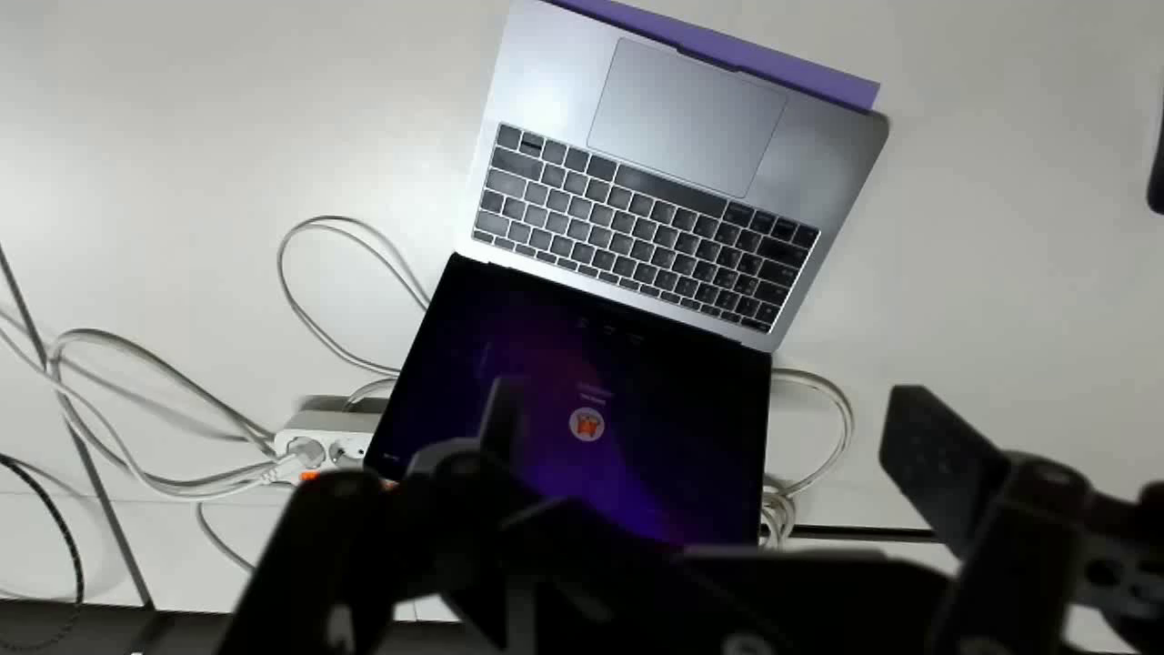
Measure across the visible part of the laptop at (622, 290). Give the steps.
True span ~ 29.5 cm
Endpoints: (461, 238), (779, 341)
Apparent span = sqrt((779 - 461)**2 + (341 - 238)**2) = 334 px
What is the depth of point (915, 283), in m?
0.572
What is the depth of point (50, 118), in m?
0.549
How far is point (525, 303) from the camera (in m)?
0.575
